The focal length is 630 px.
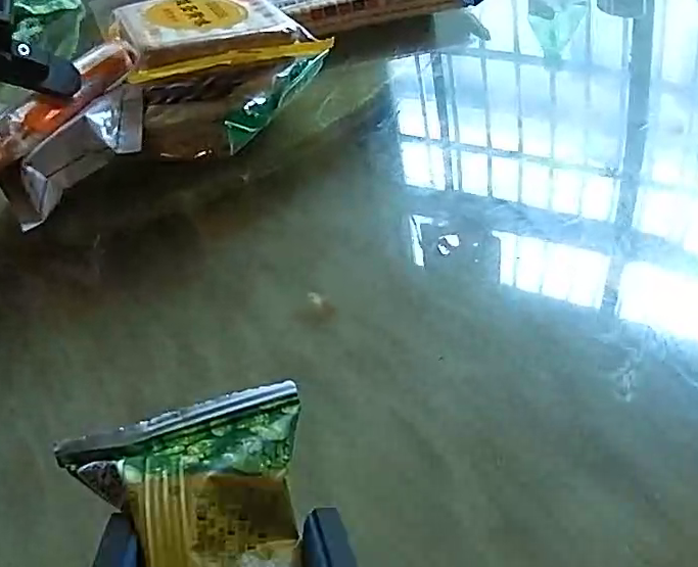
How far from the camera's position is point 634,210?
0.718 feet

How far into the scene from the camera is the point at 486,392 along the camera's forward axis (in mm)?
177

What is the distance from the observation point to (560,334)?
0.613 ft

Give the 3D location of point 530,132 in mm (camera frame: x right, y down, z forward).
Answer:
(80, -66, 260)

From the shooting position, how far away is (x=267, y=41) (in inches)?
9.59

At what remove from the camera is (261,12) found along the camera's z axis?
25.7 cm

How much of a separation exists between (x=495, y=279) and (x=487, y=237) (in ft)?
0.07

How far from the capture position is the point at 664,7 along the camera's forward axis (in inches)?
13.06

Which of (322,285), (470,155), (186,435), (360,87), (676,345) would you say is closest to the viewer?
(186,435)

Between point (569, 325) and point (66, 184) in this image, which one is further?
point (66, 184)

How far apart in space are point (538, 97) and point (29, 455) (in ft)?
0.85

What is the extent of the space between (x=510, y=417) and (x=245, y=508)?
0.290 ft

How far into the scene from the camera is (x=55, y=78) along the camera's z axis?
233mm

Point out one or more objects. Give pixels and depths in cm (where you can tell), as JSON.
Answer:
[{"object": "round glass table", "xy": [585, 336]}, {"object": "green snack packet", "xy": [217, 510], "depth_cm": 10.8}]

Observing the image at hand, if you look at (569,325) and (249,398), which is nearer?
(249,398)

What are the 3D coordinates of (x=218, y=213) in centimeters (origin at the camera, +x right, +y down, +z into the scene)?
(-5.4, -3.0, 25.7)

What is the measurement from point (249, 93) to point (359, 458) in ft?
0.49

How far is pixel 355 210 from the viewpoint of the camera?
242 millimetres
